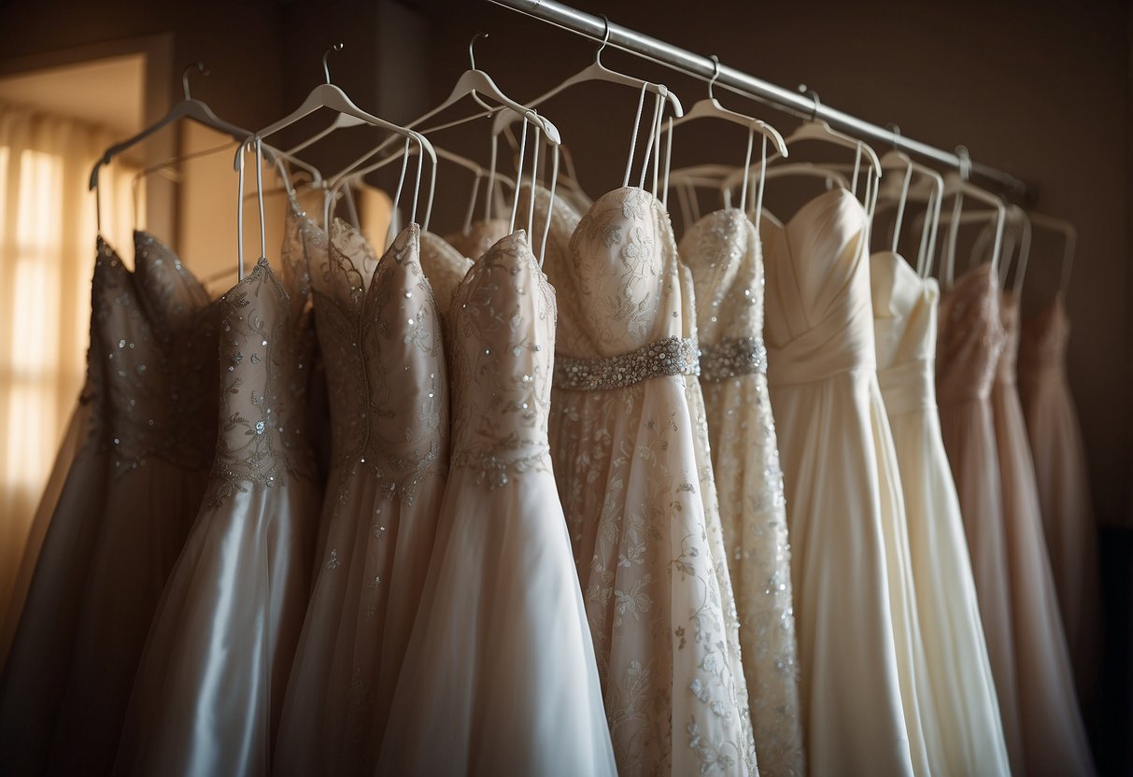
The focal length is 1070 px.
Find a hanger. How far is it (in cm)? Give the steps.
Pixel: (177, 115)
Endpoints: (95, 162), (313, 166)
Size in pixels = sqrt((313 - 95)^2 + (166 - 162)^2) = 218 px
Physical size: about 38.7 cm
Depth = focal length * physical size / size in pixels = 1070 * 38.7 / 218 = 189.9 cm
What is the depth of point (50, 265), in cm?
256.8
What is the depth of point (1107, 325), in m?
2.420
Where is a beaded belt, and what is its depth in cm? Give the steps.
Pixel: (629, 366)
Endpoints: (554, 378), (697, 352)
Size in pixels = sqrt((697 - 554)^2 + (378 - 352)^2) = 145 px
Physical size: about 23.6 cm
Depth = focal length * physical size / size in pixels = 1070 * 23.6 / 145 = 174.2 cm
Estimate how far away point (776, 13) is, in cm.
278.3
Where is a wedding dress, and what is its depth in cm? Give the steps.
Pixel: (1063, 486)
Endpoints: (1039, 313), (1090, 697)
Size in pixels = sqrt((1090 - 1039)^2 + (697 - 313)^2) = 387 px
Physical size: about 87.1 cm
Depth = focal length * physical size / size in pixels = 1070 * 87.1 / 387 = 240.8 cm
